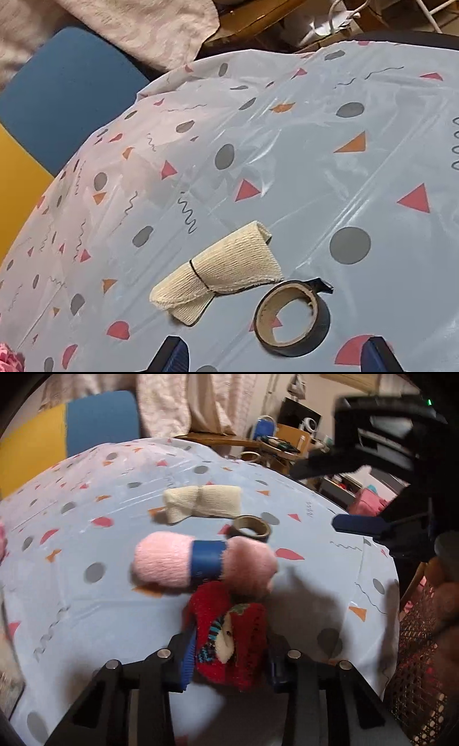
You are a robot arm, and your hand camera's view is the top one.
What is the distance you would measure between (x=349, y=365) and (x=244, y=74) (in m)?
0.51

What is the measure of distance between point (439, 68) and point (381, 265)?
0.792ft

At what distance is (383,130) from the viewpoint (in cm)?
27.4

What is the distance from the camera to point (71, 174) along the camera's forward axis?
631mm

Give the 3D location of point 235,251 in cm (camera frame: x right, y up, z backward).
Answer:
(0.4, -4.6, -22.9)

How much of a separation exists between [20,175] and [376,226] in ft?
2.99

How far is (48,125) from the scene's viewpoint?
0.81 meters

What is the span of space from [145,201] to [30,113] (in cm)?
63.0

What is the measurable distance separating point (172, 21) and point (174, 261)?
79.6 cm

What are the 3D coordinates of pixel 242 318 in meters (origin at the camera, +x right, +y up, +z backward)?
(0.008, -0.098, -0.231)

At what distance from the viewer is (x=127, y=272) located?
0.35m

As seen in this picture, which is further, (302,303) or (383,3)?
(383,3)

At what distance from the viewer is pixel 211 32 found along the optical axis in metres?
0.86

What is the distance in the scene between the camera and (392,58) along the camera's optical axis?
34.3cm

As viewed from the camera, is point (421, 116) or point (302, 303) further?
point (421, 116)

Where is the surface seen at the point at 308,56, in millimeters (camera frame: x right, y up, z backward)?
(119, 214, -492)

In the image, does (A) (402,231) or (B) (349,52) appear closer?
(A) (402,231)

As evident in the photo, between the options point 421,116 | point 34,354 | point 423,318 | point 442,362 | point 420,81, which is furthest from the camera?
point 34,354

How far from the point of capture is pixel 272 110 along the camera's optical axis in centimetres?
39.7

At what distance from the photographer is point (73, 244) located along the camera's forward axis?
48.8 cm

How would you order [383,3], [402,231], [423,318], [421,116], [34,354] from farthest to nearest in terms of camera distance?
[383,3]
[34,354]
[421,116]
[402,231]
[423,318]

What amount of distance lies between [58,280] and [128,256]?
0.20 meters

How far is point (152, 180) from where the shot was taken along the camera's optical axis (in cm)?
42.3
